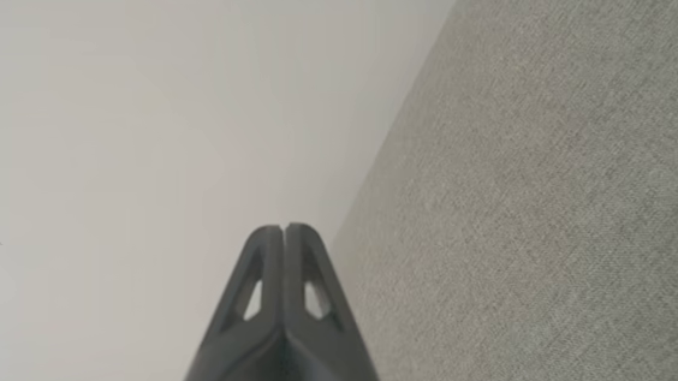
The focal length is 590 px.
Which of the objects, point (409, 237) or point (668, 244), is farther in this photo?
point (409, 237)

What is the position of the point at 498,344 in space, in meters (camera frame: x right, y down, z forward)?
(0.061, 0.060, 0.246)

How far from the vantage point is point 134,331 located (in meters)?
0.789

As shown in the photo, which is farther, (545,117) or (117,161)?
(117,161)

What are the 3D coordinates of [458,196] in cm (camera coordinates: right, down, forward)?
(5.8, 0.2, 30.1)

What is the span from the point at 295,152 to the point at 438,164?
35.0cm

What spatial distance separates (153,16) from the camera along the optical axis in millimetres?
544

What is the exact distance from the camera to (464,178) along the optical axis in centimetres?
30.0

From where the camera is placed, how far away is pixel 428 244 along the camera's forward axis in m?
0.320

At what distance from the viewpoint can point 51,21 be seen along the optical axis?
0.530m

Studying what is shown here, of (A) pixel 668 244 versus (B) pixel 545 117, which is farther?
(B) pixel 545 117

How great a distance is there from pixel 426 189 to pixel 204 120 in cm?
35.1

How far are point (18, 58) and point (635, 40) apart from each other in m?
0.540

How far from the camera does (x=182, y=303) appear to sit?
77.3cm

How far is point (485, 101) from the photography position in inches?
11.83

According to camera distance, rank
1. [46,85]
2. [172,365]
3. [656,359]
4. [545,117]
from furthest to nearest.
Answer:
[172,365] > [46,85] > [545,117] > [656,359]

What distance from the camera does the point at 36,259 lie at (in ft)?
2.273

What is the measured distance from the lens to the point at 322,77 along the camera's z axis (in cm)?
61.6

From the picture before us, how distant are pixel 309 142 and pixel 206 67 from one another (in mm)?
145

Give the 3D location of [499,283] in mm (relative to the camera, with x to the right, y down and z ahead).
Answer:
(64, 37, 254)

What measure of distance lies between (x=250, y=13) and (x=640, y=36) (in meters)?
0.415

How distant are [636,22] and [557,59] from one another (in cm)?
3.9

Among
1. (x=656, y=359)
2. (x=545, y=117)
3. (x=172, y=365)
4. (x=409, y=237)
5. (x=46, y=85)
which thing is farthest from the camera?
(x=172, y=365)
